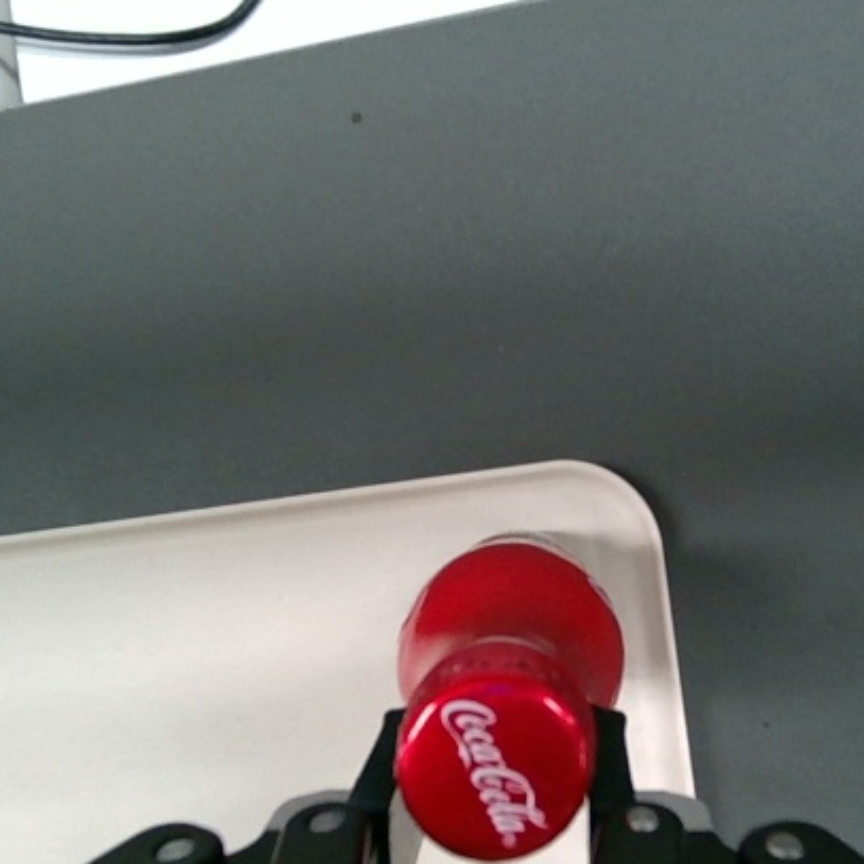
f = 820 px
How wide should I open the fingers to get around the red cap located at (499, 731)?
A) 5 centimetres B) 3 centimetres
B
